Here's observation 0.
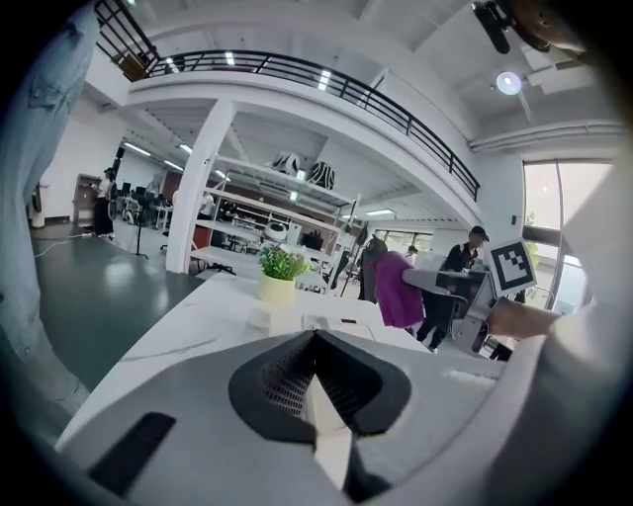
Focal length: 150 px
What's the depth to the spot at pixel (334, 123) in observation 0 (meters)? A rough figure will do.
1.5
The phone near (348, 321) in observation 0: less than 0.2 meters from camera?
no
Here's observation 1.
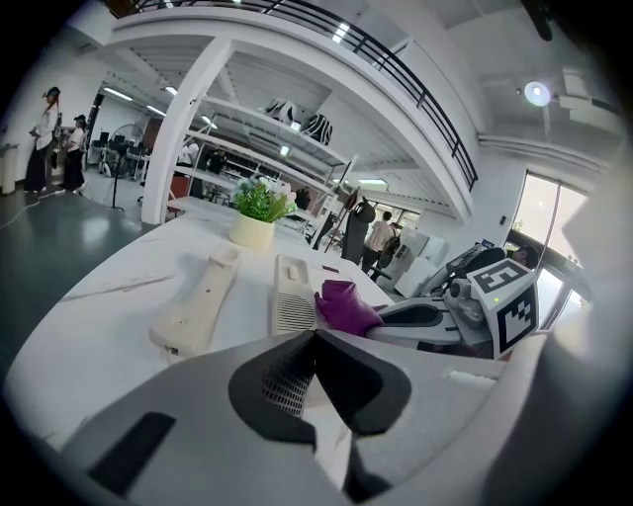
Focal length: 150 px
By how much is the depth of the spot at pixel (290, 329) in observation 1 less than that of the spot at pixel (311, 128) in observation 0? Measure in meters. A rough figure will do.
1.5
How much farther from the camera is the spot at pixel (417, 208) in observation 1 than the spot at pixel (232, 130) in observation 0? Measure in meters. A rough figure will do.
1.5
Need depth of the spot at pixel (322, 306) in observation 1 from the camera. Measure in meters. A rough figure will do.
0.2
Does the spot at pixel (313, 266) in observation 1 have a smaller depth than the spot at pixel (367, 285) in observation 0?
yes
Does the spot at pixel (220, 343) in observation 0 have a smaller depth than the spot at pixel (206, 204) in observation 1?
yes
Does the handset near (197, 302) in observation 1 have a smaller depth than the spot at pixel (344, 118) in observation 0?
yes
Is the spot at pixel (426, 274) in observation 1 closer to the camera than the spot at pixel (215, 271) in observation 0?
no
